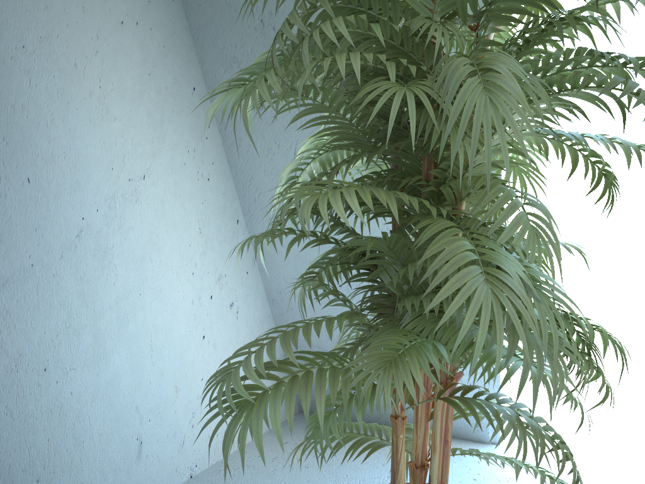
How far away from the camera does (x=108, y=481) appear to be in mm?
1799

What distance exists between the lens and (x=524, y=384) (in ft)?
2.69

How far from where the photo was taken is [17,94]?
142 cm

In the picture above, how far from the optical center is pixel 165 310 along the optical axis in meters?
2.04

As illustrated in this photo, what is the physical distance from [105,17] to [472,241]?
55.5 inches

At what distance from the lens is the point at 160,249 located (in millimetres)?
1992

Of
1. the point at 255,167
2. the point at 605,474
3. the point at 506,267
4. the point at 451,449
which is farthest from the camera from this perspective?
the point at 605,474

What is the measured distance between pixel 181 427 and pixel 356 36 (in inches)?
67.3

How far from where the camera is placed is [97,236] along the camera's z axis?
1.70 meters

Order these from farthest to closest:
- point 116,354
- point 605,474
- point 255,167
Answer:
point 605,474 → point 255,167 → point 116,354

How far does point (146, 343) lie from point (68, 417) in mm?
375

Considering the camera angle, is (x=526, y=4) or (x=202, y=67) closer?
(x=526, y=4)

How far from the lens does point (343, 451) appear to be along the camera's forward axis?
2639mm

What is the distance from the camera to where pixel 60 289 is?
158cm

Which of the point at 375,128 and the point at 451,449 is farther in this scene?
the point at 451,449

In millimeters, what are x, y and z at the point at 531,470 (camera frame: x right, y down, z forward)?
(947, 1036, 2533)

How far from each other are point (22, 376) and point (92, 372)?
25 cm

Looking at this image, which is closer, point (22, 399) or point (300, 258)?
point (22, 399)

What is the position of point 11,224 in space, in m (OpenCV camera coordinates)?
(-0.79, -0.05, 1.43)

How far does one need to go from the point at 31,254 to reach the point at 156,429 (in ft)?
2.80

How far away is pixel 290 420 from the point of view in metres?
0.82

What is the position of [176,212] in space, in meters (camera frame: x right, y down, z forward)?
(-0.54, -0.11, 2.07)

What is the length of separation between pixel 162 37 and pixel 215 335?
3.90 ft
